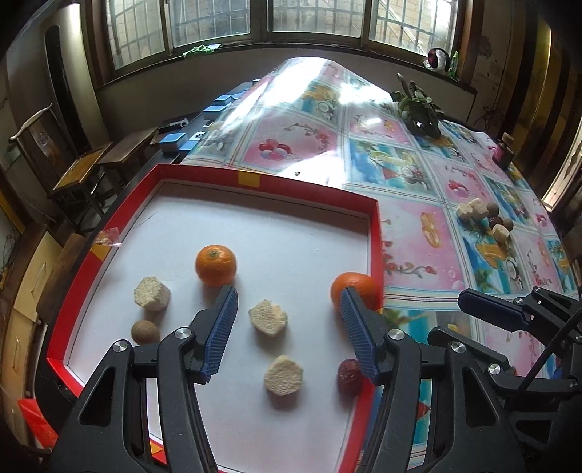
**the point at column 368, row 315 vs the point at column 333, row 348, which is further away**
The point at column 333, row 348.

**Say which is more distant from the camera: the point at column 170, row 83 or the point at column 339, row 191.**
The point at column 170, row 83.

**What's the distance between the point at column 170, row 83 and the point at column 368, row 315, in centimetres?**
Around 162.5 centimeters.

**How far into the scene is the point at column 243, row 328, counting from the camera, in centimetres?**
Around 15.6 centimeters.

**How much distance separates the camera from the point at column 285, row 429, in centimetres?**
Around 11.2 centimeters.

